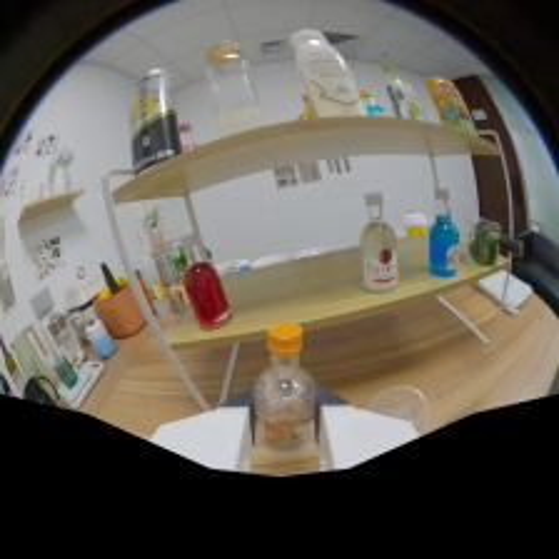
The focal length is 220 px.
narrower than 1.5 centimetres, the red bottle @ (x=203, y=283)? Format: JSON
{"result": false}

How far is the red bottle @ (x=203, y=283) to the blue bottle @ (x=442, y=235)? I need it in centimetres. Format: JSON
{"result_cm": 25.4}

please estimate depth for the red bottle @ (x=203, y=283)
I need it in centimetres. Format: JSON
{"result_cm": 20.2}

